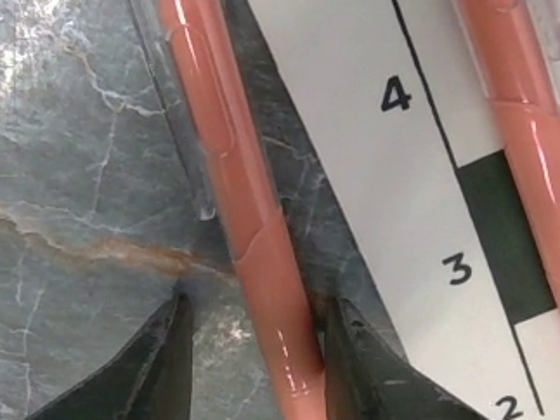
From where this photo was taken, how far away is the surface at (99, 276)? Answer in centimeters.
About 14.6cm.

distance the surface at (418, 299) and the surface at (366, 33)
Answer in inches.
It comes to 2.1in.

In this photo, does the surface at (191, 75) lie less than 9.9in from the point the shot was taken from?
yes

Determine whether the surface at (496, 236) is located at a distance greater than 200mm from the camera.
no

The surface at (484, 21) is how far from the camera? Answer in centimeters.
Roughly 11.9cm from the viewpoint.

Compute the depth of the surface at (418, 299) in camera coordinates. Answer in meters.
Estimated at 0.148m.

